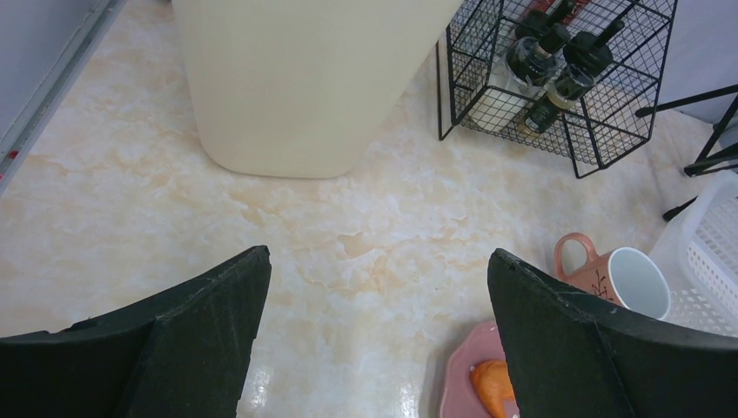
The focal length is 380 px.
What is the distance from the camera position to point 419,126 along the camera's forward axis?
20.87 inches

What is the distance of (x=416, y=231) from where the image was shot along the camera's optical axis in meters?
0.45

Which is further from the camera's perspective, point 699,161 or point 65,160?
point 699,161

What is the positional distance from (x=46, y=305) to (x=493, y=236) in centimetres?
46.4

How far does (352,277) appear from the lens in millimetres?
402

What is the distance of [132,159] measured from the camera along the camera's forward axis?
1.244ft

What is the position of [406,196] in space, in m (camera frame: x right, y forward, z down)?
(0.040, 0.472, -0.016)

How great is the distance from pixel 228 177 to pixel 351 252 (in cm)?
15.6

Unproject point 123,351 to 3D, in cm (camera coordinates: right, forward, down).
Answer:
(-4.5, 6.6, 2.5)

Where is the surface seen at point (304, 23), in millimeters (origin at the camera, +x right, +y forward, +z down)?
(-43, 227, -113)

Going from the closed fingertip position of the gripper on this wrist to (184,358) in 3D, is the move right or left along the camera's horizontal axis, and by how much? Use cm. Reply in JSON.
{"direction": "left", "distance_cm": 4.4}

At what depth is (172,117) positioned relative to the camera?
414 millimetres

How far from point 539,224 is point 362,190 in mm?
259

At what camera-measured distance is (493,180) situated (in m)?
0.53

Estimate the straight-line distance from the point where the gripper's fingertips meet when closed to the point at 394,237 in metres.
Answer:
0.29

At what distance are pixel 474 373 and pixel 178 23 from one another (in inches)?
15.74

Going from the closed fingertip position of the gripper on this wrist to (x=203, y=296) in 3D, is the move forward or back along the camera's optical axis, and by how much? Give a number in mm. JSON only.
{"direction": "back", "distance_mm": 54}

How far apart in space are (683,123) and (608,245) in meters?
0.46

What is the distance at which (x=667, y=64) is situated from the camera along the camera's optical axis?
751 mm

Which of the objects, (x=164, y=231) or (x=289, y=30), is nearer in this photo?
(x=289, y=30)

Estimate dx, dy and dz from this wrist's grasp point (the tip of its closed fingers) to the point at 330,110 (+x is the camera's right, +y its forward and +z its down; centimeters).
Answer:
(-3.7, 16.1, -10.1)

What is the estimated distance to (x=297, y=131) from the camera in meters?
0.34

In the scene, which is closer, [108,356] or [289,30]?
[108,356]

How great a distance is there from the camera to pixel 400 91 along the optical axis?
0.32 m

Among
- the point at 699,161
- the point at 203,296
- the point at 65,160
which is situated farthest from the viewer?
the point at 699,161

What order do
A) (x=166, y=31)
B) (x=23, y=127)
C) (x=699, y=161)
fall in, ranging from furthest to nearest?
(x=699, y=161)
(x=166, y=31)
(x=23, y=127)

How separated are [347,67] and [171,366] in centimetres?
23.0
